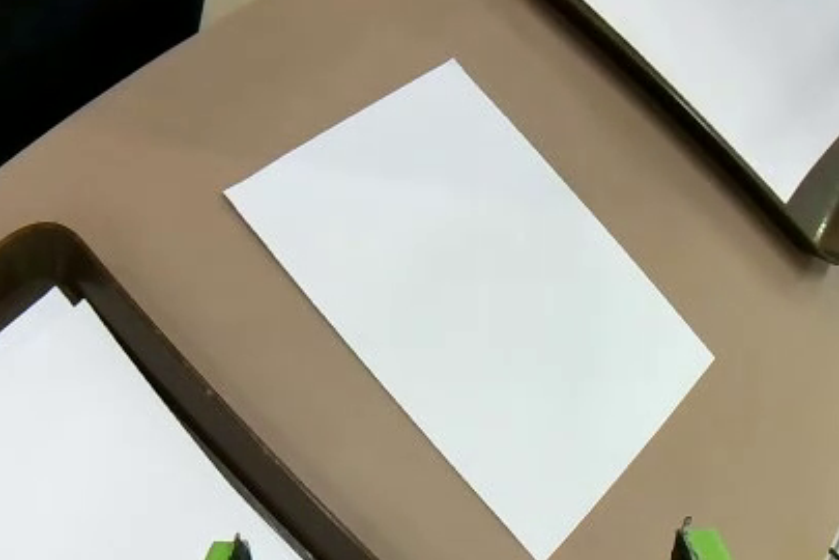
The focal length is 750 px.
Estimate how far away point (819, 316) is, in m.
0.592
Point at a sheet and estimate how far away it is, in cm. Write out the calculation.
Position in the image: (425, 227)
Opposite edges: (338, 127), (628, 463)
Span in pixels = sqrt((628 - 338)**2 + (463 - 127)**2) = 444 px
Physical span ~ 29.3 cm
Distance = focal length * physical span / span in pixels = 750 * 29.3 / 444 = 49.5 cm
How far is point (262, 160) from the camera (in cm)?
45.5
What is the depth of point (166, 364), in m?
0.373
